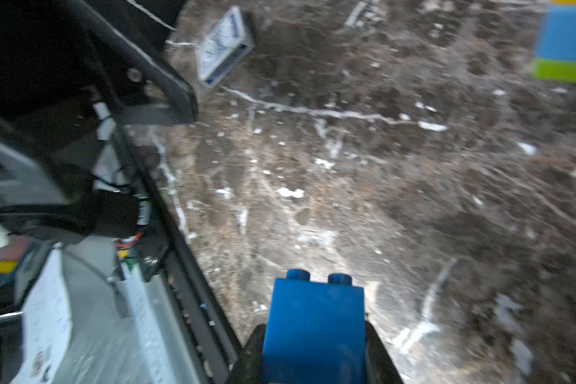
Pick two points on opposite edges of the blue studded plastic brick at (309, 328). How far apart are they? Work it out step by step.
True span ~ 3.1 cm
Opposite edges: (267, 325), (364, 334)
Apparent span = sqrt((364 - 267)**2 + (334 - 325)**2) = 97 px
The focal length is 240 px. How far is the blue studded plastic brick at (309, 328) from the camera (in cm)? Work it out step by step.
Distance = focal length * true span / apparent span = 240 * 3.1 / 97 = 7.7 cm
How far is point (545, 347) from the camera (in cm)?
13.0
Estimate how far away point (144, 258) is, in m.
0.345
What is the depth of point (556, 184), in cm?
14.2
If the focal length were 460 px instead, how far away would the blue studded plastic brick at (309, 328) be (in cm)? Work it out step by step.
Distance = focal length * true span / apparent span = 460 * 3.1 / 97 = 14.7 cm
